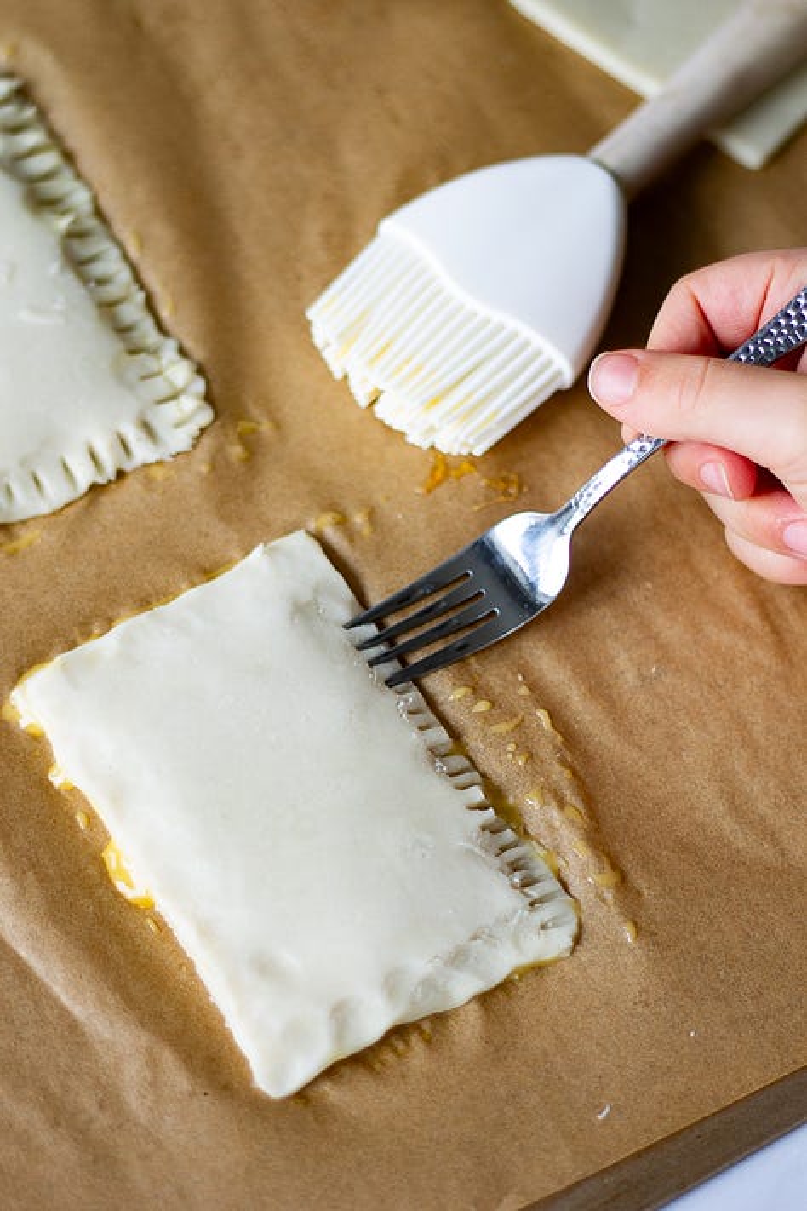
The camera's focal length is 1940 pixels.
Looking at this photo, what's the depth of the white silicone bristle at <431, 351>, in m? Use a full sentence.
From the viewpoint of this photo, the white silicone bristle at <431, 351> is 0.467 m away.
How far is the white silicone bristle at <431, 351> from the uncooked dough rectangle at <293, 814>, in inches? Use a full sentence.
A straight line from the white silicone bristle at <431, 351> to the uncooked dough rectangle at <293, 814> would be 4.7 in long.
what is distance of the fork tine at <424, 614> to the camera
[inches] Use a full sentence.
The distance between the lens and the fork tine at <424, 614> is 17.6 in.
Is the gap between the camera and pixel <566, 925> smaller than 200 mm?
nope
